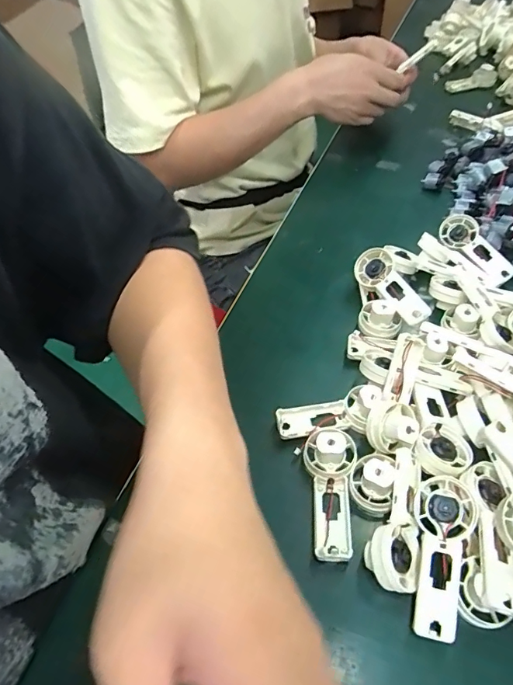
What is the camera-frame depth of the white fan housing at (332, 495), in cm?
31.9
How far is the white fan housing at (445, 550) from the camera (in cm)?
28.2
